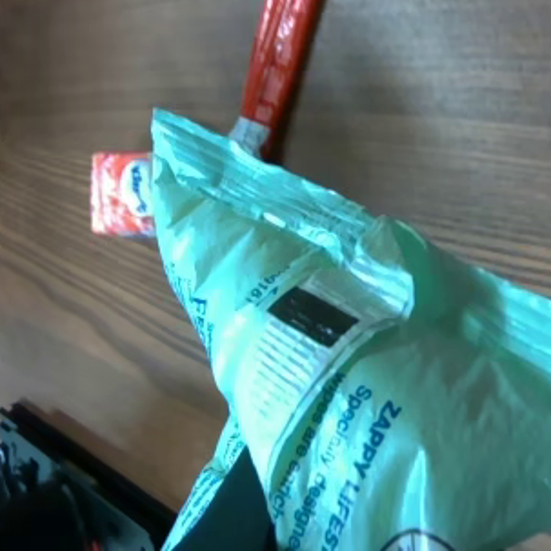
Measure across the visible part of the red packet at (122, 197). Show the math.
Physical span: about 4.8 cm
Endpoints: (122, 153), (122, 235)
Span in the image = 235 - 153 = 82 px
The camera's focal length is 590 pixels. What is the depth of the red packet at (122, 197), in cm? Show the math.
Depth = focal length * physical span / span in the image = 590 * 4.8 / 82 = 34.5 cm
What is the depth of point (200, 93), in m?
0.35
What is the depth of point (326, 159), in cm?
29.6
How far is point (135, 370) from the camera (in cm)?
41.3
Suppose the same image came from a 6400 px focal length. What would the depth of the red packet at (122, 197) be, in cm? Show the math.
Depth = focal length * physical span / span in the image = 6400 * 4.8 / 82 = 374.6 cm
